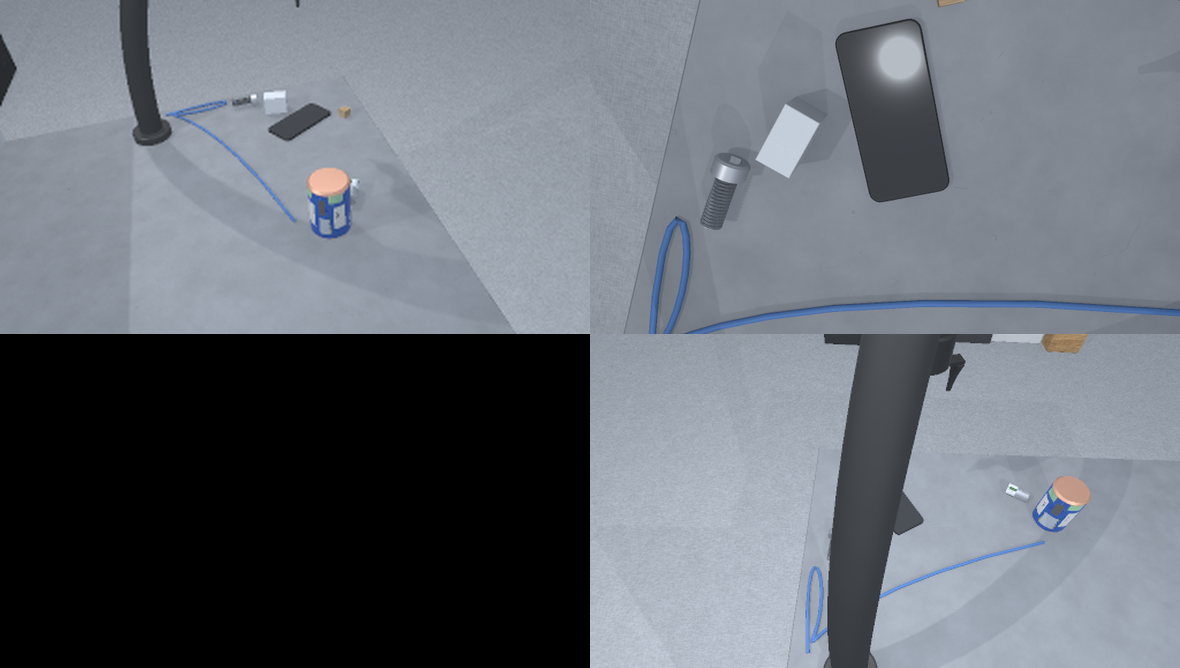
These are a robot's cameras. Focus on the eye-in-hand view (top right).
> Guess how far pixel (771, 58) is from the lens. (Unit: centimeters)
around 42.3 centimeters
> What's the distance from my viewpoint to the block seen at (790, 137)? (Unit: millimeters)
around 395 millimeters
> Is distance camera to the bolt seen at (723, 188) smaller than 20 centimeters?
no
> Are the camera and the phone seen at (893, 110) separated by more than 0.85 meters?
no
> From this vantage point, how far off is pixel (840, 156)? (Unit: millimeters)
around 444 millimeters
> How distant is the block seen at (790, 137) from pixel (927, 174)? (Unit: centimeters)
around 12.2 centimeters
